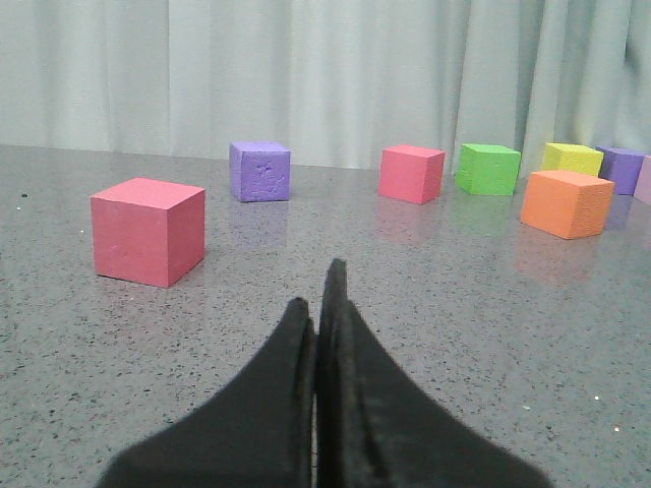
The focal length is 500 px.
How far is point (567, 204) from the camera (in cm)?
52.0
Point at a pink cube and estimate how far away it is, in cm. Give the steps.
Position in the image: (148, 221)
Edge pixels: (94, 232), (203, 232)
Size in the image = 203 - 94 = 109 px
True size: about 7.9 cm
Depth = focal length * true size / size in the image = 500 * 7.9 / 109 = 36.2 cm
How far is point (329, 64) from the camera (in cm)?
74.2
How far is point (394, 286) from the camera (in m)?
0.39
